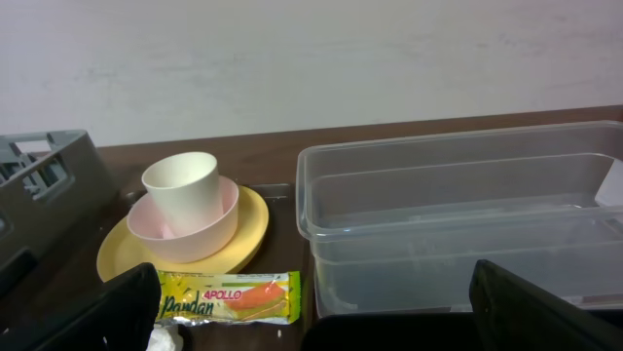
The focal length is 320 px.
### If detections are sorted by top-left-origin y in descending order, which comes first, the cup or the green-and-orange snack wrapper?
The green-and-orange snack wrapper

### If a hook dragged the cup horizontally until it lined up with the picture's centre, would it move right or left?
Right

